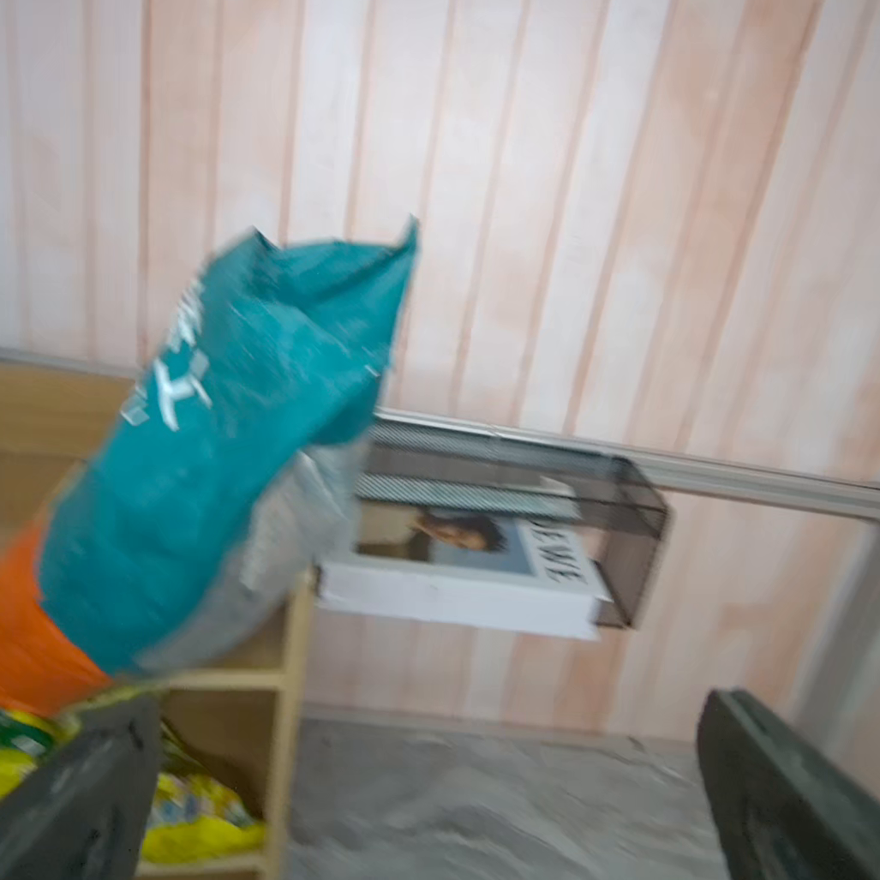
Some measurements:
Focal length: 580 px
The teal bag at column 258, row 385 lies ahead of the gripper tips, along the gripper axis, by 4.7 in.
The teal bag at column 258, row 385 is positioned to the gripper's left.
